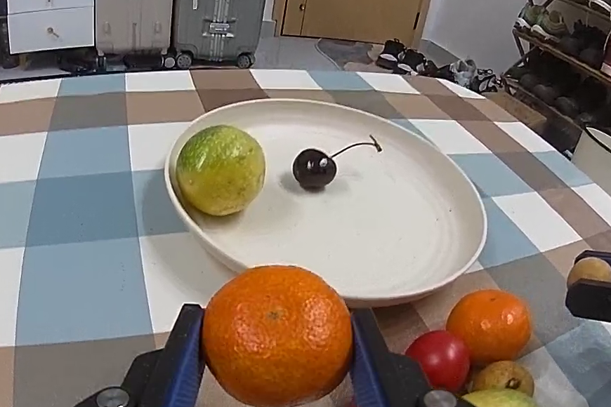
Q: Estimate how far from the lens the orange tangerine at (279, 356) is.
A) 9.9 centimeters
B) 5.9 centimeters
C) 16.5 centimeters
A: A
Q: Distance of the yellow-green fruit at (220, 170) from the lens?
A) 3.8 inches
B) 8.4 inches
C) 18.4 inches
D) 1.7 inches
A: B
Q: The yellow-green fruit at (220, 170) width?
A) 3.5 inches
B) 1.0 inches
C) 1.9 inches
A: C
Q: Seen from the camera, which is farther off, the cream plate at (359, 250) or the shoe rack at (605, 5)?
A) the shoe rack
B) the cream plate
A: A
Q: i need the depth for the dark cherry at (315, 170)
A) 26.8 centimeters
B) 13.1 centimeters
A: A
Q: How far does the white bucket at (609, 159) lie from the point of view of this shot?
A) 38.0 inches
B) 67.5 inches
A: A
